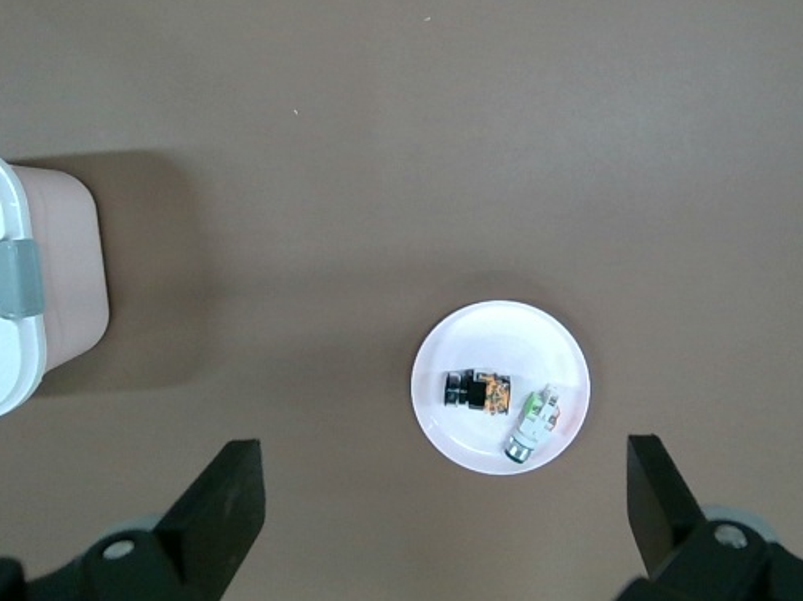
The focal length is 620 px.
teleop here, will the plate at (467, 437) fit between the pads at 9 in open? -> Yes.
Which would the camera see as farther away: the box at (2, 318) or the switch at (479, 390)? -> switch
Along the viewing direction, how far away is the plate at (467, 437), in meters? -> 0.657
